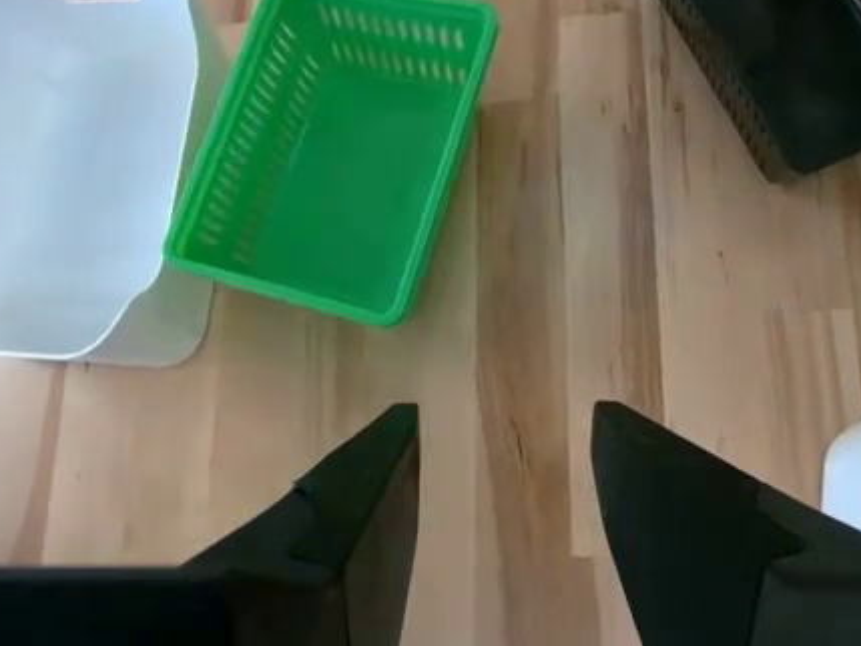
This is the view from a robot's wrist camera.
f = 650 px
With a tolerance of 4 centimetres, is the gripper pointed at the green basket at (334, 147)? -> no
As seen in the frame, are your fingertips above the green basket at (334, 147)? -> no
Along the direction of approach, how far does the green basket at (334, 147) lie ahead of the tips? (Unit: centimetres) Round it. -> 27 centimetres
